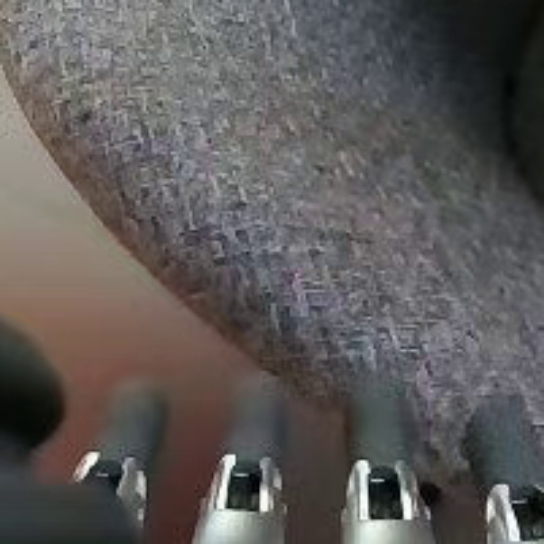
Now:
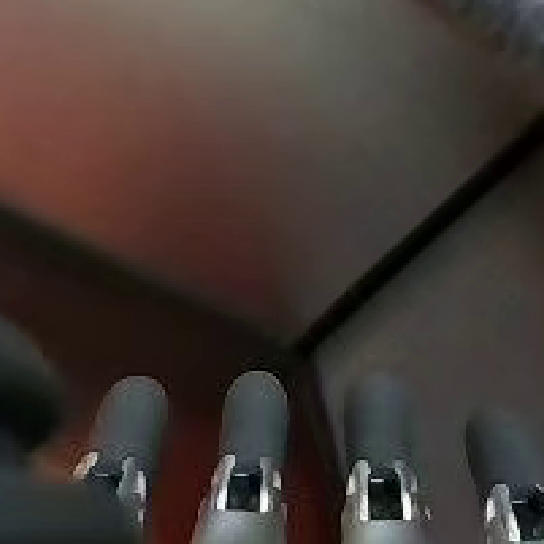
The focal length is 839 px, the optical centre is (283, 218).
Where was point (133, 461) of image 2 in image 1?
on the gripper
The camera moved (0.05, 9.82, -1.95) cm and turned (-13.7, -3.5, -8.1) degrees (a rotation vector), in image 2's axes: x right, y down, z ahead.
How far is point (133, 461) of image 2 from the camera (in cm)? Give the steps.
Same point in image 1: it moves with the camera, so can't triangulate
Estimated depth ≈ 12.5 cm
